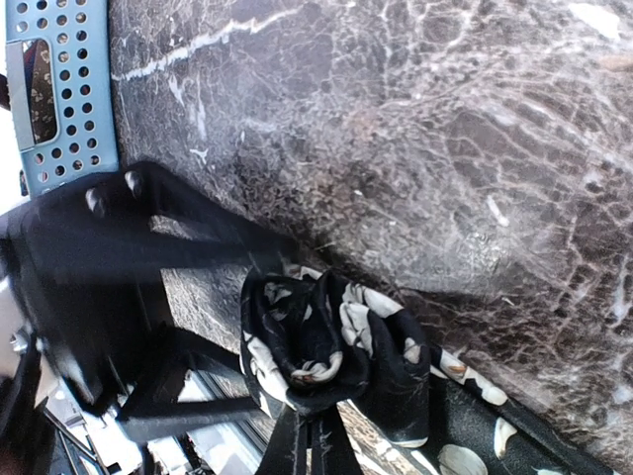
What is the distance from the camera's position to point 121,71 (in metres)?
0.199

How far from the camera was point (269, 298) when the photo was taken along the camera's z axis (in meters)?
0.109

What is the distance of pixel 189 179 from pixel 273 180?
7.0 centimetres

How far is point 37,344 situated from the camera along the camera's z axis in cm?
10.0

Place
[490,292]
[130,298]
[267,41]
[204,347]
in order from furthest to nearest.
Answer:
1. [204,347]
2. [130,298]
3. [267,41]
4. [490,292]

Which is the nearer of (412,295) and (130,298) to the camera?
(412,295)

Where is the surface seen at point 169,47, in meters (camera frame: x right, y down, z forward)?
(-0.065, -0.090, 0.134)

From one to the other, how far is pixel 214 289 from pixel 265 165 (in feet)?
0.309

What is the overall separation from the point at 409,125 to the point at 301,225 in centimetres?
4.9

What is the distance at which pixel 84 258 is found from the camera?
0.272 feet

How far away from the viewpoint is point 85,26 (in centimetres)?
18.5

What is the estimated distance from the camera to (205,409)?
0.422ft

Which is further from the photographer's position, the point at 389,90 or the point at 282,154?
the point at 282,154

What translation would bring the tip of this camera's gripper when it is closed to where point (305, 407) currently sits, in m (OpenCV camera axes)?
(-0.001, -0.009, -0.014)

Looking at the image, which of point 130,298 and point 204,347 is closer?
point 130,298

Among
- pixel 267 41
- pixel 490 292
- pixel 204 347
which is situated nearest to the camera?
pixel 490 292

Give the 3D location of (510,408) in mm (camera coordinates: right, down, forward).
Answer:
(50, 42, 66)

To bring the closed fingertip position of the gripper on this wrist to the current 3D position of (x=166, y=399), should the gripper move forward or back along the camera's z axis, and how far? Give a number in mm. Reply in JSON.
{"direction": "forward", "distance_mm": 42}

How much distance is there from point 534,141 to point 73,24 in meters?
0.289

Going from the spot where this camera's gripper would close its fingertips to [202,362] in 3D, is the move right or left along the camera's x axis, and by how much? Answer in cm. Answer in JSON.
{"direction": "left", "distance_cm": 5.4}

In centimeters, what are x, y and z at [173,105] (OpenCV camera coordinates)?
(-6.5, -6.4, 14.7)

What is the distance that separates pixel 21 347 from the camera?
10.3cm

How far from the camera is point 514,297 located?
0.060 metres

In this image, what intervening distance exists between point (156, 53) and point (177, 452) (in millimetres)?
1014

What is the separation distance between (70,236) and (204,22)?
0.091 metres

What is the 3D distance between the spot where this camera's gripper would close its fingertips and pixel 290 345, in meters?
0.021

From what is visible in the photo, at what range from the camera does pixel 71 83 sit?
197 millimetres
